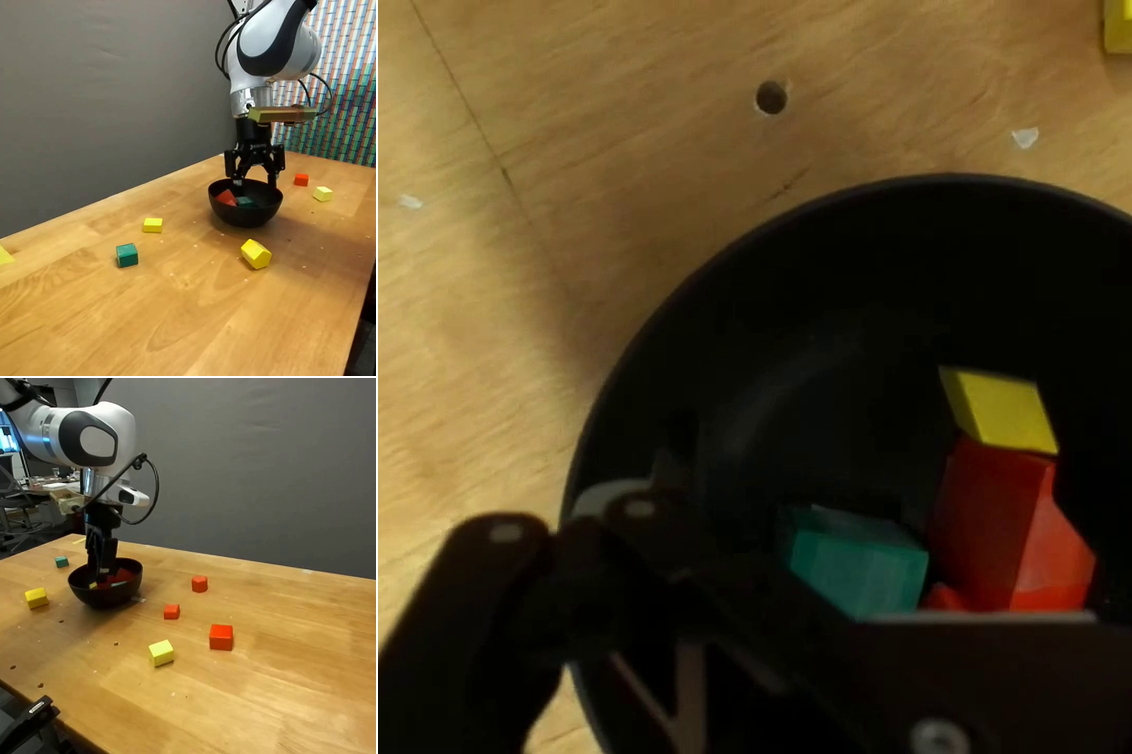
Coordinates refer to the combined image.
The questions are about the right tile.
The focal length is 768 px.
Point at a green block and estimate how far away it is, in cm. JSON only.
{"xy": [861, 571], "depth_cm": 20.5}
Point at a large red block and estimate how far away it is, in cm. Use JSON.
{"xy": [990, 529], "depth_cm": 20.4}
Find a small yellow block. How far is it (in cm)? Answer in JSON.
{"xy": [1006, 415], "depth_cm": 21.2}
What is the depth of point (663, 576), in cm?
9.9
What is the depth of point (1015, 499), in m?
0.198
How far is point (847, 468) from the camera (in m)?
0.230
